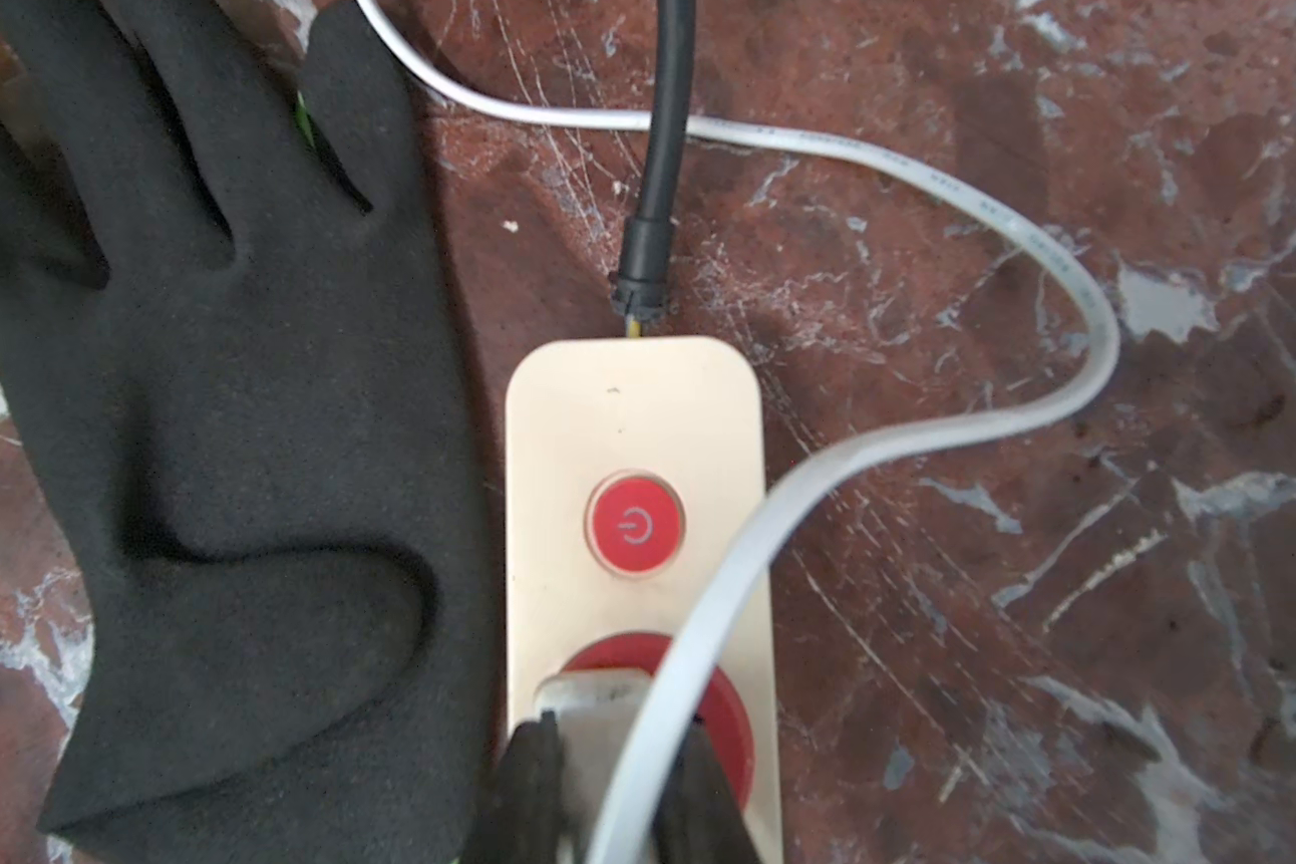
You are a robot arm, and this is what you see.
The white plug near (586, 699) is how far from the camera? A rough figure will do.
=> 9 cm
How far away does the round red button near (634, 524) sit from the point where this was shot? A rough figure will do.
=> 12 cm
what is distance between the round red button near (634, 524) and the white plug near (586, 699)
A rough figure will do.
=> 3 cm
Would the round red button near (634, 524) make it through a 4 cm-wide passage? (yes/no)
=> Yes
